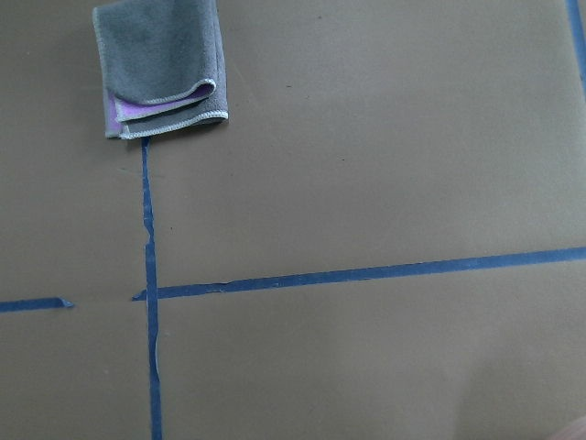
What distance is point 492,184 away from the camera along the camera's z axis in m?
0.364

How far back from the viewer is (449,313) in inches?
13.94

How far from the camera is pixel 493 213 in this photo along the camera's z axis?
0.361 m

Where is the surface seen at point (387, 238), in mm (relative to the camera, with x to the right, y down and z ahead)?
(81, 17, 367)

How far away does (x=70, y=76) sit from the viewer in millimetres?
419

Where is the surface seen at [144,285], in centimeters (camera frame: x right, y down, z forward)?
(-13.6, 6.0, 38.3)

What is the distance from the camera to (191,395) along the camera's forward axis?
366mm

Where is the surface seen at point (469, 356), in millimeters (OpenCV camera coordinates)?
(144, 113, 348)

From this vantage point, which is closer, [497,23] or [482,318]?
[482,318]

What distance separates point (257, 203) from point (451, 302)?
187mm

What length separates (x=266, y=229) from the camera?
37.9cm

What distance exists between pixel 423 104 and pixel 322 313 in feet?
0.673

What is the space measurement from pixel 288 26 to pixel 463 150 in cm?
19.9

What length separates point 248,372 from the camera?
14.32 inches

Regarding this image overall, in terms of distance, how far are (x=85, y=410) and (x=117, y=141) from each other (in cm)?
24.5

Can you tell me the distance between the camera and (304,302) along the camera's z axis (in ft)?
1.204

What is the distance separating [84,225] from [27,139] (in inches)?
4.27

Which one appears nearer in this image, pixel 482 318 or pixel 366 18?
pixel 482 318

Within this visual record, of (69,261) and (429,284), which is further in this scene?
(69,261)

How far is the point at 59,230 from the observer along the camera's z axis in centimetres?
39.8

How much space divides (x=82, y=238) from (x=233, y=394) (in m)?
0.198
